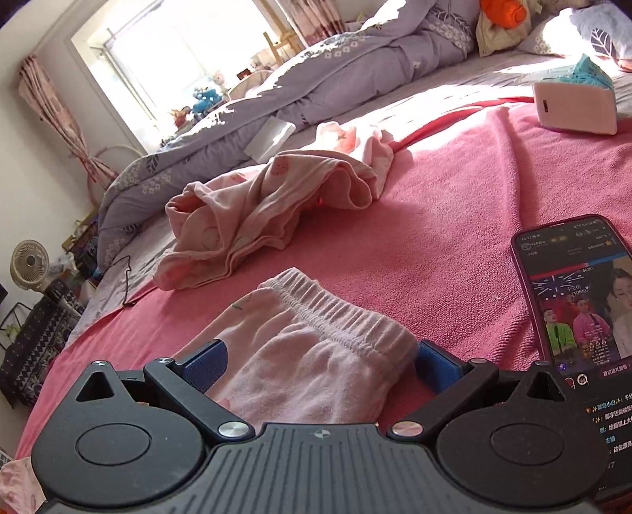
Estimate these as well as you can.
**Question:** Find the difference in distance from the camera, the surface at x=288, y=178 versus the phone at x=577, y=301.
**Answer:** The surface at x=288, y=178 sits 17.5 cm further back.

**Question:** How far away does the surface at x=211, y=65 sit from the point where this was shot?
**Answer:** Looks like 228.6 cm.

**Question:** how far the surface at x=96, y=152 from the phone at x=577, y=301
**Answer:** I'd say 295.5 cm.

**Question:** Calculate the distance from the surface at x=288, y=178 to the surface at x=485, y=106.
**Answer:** Around 34.4 cm.

